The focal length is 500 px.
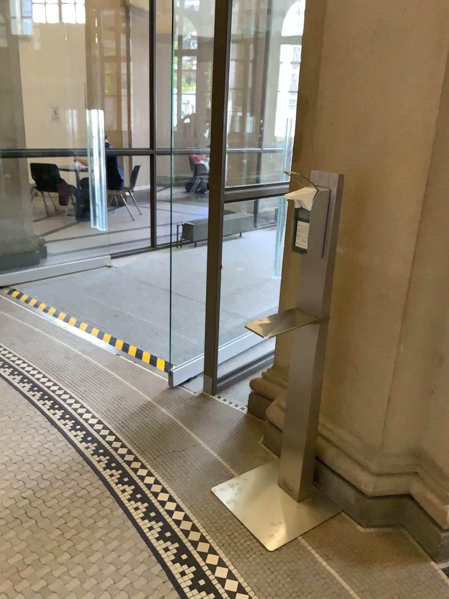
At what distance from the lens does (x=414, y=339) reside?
184 centimetres

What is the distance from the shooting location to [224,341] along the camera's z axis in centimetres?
359

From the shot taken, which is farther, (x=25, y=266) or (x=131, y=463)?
(x=25, y=266)

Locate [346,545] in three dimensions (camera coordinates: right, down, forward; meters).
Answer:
(0.46, 0.94, 1.90)

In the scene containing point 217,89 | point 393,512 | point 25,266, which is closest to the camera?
point 393,512

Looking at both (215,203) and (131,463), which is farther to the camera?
(215,203)

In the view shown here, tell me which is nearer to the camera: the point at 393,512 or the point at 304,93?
the point at 393,512

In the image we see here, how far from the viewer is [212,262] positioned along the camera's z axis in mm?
2645

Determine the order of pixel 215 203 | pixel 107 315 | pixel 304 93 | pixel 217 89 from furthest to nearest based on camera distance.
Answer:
pixel 107 315 > pixel 215 203 > pixel 217 89 > pixel 304 93

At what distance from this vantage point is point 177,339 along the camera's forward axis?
3.64 metres

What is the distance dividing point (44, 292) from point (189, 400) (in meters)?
2.16

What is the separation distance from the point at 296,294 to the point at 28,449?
4.83ft

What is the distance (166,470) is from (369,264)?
4.17ft

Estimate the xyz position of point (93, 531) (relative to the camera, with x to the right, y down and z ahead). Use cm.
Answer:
(-50, 89, 191)

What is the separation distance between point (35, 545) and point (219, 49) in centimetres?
223

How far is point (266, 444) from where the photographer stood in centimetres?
245

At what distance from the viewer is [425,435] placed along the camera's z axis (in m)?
1.96

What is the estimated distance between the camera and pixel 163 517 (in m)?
1.99

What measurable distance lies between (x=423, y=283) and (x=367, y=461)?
0.76 metres

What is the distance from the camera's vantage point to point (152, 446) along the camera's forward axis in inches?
95.0

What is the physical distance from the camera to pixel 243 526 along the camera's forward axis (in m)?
1.96

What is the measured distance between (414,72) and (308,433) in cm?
138

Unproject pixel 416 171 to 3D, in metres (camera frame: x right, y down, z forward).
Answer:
(0.63, -0.42, 1.66)
